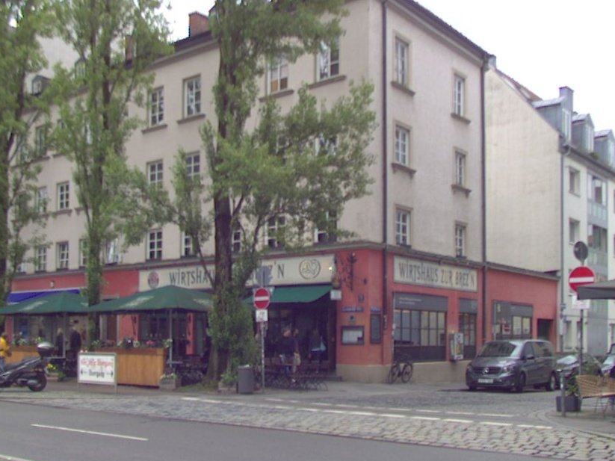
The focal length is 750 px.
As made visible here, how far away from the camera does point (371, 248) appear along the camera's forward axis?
1022 inches

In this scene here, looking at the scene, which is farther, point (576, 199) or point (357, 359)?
point (576, 199)

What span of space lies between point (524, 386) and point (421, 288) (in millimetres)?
5158

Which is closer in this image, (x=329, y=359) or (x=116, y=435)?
(x=116, y=435)

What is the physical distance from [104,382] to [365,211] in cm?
1128

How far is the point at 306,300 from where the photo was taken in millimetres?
25758

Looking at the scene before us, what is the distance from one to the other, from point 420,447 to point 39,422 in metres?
7.03

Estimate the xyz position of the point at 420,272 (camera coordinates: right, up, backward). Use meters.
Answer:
(4.23, -1.57, -28.62)

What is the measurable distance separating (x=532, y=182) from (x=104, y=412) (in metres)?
31.6

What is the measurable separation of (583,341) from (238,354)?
2821cm

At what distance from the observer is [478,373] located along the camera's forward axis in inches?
1017

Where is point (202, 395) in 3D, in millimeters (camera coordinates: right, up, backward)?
(-2891, -4388, -19969)

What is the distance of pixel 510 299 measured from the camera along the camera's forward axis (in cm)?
3545

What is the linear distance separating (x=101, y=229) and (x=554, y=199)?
84.8 feet

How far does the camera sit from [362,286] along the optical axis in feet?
84.7

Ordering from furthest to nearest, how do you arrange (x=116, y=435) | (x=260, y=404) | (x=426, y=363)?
(x=426, y=363) → (x=260, y=404) → (x=116, y=435)

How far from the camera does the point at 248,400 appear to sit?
1844 centimetres

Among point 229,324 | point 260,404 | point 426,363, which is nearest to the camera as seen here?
point 260,404

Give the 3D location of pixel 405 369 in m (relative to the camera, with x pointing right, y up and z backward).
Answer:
(3.55, -4.91, -27.06)

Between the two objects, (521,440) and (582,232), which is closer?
(521,440)

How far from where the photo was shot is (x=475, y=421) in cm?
1375

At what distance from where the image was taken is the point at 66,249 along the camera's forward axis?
36.9 meters

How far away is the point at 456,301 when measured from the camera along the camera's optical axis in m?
31.0
